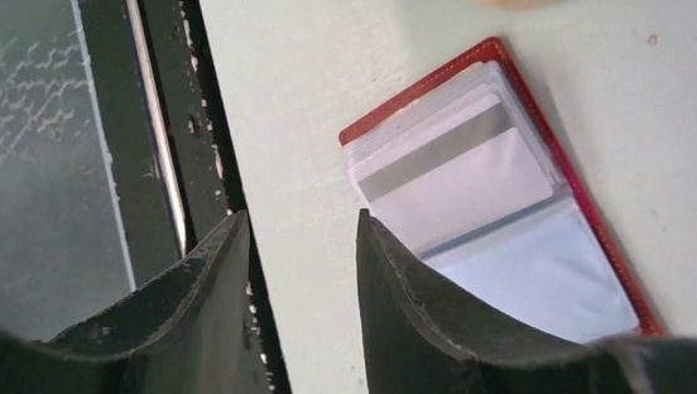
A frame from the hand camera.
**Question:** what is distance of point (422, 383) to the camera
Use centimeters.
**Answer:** approx. 6.9 cm

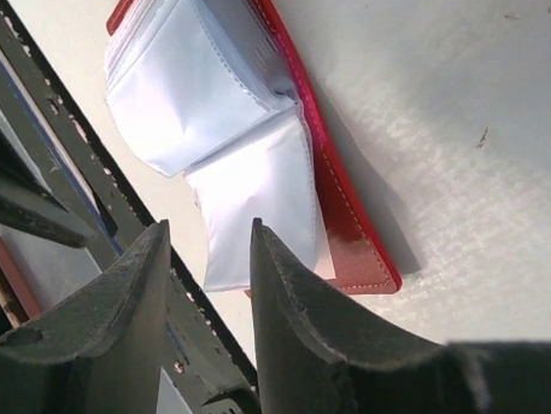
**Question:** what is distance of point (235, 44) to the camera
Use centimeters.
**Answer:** approx. 17.7 cm

